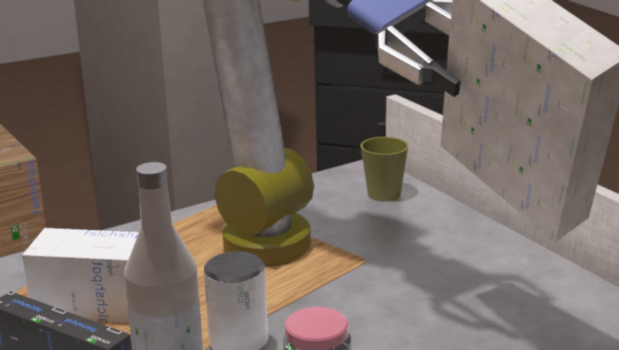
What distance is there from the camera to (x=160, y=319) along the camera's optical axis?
1.078 metres

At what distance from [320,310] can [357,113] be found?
1.679m

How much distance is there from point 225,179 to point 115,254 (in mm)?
213

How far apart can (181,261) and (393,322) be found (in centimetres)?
37.1

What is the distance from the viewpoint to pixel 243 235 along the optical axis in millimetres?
1498

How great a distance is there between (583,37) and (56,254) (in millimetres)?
700

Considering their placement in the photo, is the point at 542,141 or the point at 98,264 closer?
the point at 542,141

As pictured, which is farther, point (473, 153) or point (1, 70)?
point (1, 70)

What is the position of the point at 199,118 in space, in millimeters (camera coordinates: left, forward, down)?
(265, 2523, -136)

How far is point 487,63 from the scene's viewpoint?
114.4cm

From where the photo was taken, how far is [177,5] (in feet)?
7.850

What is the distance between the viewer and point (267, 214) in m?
1.440

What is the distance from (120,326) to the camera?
134.5 centimetres

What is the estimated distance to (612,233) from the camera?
4.724 ft

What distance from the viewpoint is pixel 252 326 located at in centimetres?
125.9

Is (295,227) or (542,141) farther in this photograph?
(295,227)

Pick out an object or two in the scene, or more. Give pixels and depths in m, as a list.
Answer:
- can (236, 301): 1.239 m
- bottle (160, 274): 1.063 m

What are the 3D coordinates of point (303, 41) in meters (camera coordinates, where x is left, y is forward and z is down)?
(0.029, 4.941, -0.632)
